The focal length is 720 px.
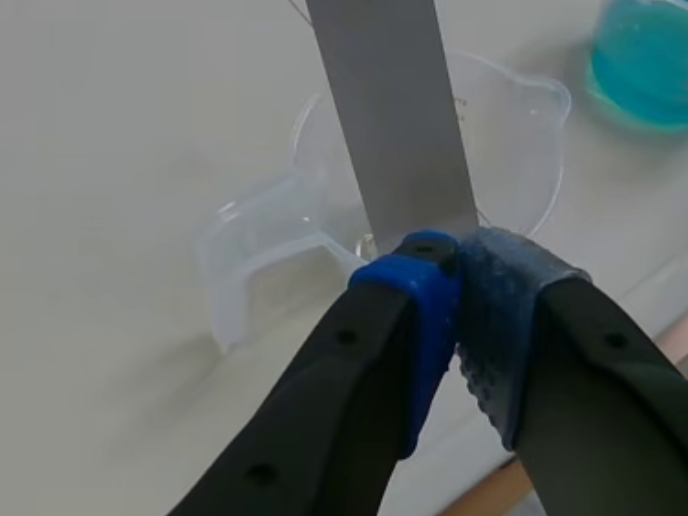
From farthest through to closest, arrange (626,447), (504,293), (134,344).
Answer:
(134,344), (504,293), (626,447)

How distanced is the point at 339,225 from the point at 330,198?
0.014 m

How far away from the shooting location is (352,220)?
33.2 centimetres

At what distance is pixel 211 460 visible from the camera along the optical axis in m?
0.290

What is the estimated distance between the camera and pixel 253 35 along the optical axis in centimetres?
39.0

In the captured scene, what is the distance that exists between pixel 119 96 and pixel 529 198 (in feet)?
0.701

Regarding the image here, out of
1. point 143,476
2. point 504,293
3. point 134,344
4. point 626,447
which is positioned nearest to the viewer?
point 626,447

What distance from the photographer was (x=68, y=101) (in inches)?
14.72

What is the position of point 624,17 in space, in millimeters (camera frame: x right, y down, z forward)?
(126, -108, 311)

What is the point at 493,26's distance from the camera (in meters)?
0.388

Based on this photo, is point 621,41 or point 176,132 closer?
point 621,41

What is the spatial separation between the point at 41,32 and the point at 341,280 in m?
0.220

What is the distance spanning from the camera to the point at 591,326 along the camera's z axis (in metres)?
0.095

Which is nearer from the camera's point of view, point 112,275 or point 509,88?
point 112,275

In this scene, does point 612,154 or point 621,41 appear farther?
point 612,154

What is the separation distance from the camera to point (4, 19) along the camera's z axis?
40.0cm

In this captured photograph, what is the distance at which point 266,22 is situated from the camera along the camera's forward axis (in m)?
0.394

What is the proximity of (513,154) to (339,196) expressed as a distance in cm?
8.9

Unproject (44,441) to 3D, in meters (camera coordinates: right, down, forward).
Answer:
(-0.118, 0.073, 0.295)

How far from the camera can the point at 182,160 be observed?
35.7 cm

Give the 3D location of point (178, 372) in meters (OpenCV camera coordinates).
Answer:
(-0.069, 0.048, 0.307)

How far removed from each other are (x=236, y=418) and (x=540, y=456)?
0.676 ft

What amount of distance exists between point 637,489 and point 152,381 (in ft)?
0.833
